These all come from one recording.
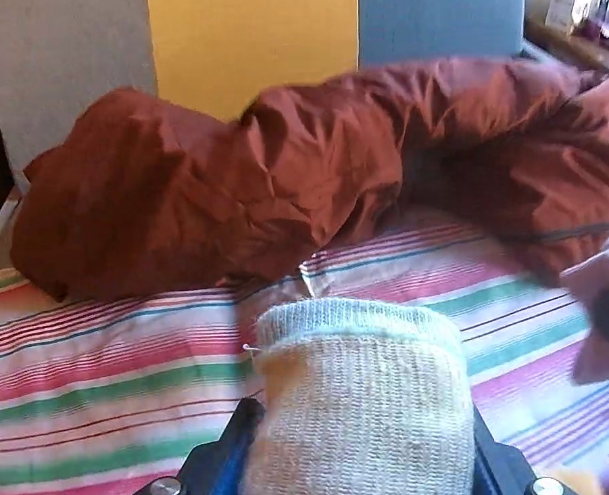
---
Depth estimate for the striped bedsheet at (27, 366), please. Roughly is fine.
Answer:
Roughly 9 in
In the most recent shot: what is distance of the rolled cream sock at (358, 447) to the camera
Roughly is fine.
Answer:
Roughly 3 in
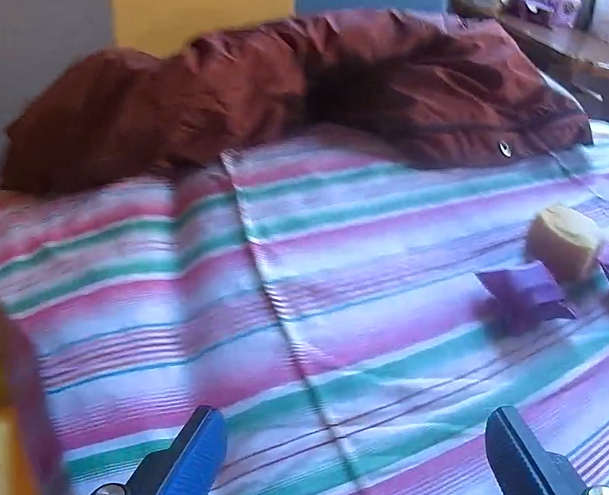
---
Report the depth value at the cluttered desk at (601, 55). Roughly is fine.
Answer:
Roughly 33 in
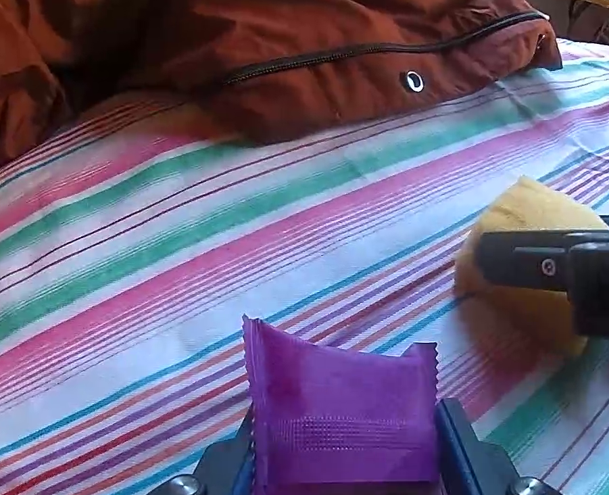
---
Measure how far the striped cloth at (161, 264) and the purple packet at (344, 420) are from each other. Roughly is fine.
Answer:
Roughly 4 in
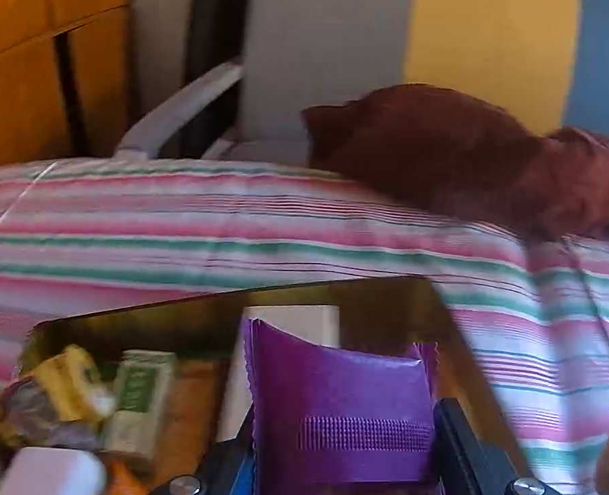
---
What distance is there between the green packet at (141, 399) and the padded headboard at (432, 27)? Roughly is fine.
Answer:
Roughly 34 in
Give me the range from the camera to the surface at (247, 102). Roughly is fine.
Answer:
Roughly 37 in
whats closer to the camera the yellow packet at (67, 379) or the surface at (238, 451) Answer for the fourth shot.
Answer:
The surface at (238, 451)
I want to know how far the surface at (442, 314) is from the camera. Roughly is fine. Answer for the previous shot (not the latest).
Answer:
Roughly 6 in
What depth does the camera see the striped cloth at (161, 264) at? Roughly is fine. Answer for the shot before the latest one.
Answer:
Roughly 6 in
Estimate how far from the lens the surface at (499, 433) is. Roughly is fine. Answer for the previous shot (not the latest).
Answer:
Roughly 5 in
